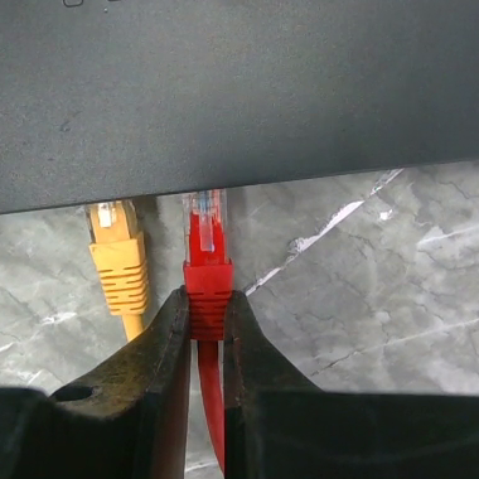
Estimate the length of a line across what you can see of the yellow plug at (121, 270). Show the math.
Real size ≈ 1.4 cm
Edge pixels: (98, 273), (147, 267)
Size in the image = √((147 - 98)² + (273 - 267)²) = 49 px
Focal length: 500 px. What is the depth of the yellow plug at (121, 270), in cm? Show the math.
Depth = focal length · real size / size in the image = 500 · 1.4 / 49 = 14.3 cm
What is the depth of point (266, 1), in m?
0.107
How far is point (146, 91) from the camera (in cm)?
11.2
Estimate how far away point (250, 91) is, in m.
0.112
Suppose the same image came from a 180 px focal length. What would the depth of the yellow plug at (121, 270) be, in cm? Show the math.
Depth = focal length · real size / size in the image = 180 · 1.4 / 49 = 5.1 cm
